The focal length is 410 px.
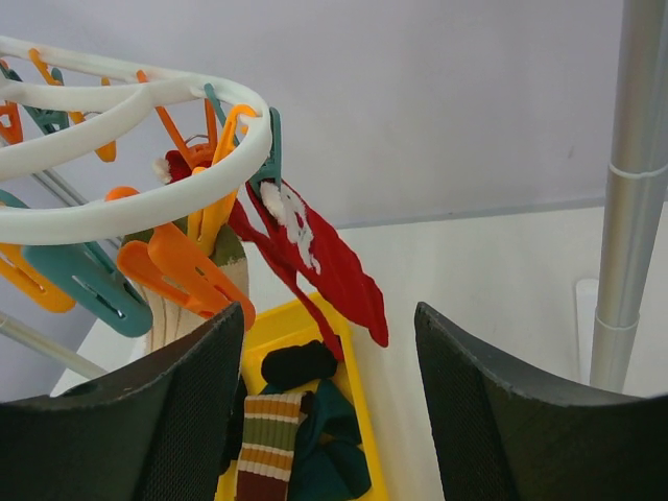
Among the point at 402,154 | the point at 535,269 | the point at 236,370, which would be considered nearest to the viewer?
the point at 236,370

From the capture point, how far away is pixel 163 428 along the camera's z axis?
78 millimetres

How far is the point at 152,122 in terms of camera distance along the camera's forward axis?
71.0 cm

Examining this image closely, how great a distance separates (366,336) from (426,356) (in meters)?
0.495

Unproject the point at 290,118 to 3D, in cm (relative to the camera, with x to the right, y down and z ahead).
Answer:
(-6.5, -21.0, 64.3)

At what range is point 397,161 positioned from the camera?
0.664m

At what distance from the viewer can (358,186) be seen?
28.53 inches

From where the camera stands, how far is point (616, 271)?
0.234 m

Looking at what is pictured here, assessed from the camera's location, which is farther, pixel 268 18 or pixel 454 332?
pixel 268 18

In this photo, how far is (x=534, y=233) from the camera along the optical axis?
0.620 metres

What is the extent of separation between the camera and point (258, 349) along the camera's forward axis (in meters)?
0.669

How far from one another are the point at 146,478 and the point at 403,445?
48.5 centimetres

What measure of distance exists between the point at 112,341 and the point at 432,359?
2.793 ft

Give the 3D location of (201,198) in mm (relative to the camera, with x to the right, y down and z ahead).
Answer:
(-47, -19, 147)

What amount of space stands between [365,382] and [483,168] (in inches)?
14.71

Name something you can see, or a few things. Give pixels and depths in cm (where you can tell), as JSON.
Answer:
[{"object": "hanger", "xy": [95, 219]}, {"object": "red sock", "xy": [325, 262]}, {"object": "yellow tray", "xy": [280, 323], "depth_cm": 64.5}]

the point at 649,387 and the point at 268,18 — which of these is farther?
the point at 268,18

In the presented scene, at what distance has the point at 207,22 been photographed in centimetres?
55.0
